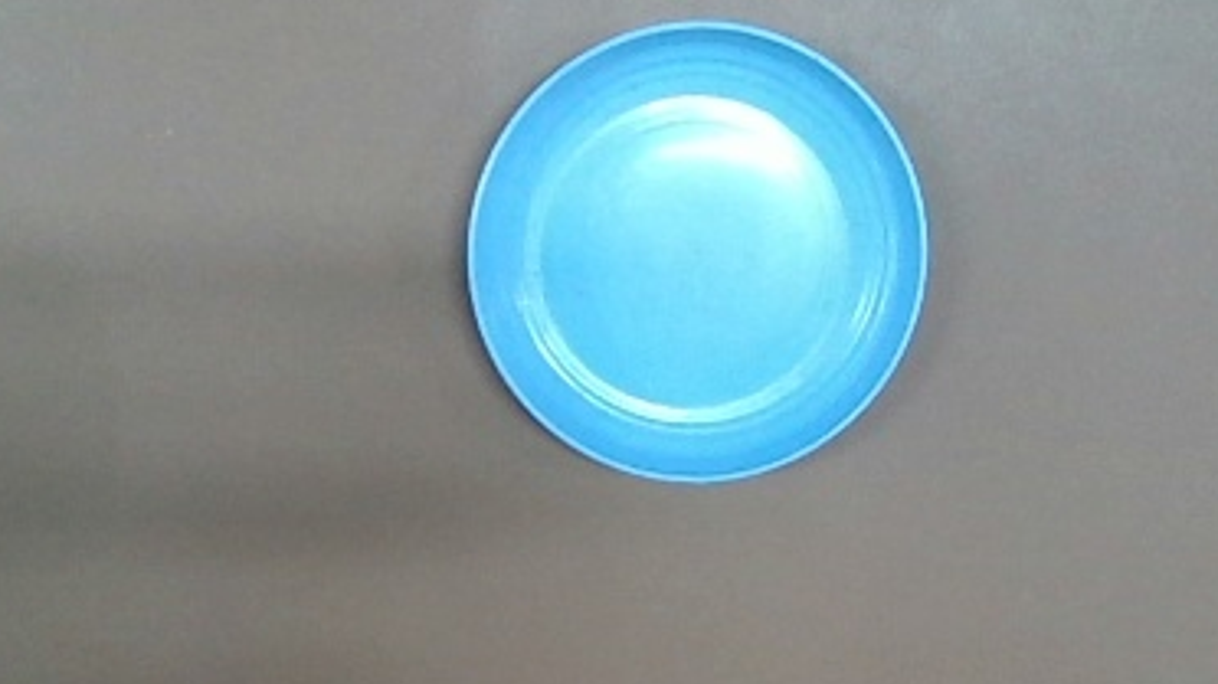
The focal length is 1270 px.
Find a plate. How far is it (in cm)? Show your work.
Location: (695, 227)
Edge pixels: (469, 252), (924, 252)
Span in the image = 924 - 469 = 455 px
Physical span ~ 19.7 cm
Depth = focal length * physical span / span in the image = 1270 * 19.7 / 455 = 55.0 cm
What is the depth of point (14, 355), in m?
0.577
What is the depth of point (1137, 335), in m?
0.577
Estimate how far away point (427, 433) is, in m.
0.587
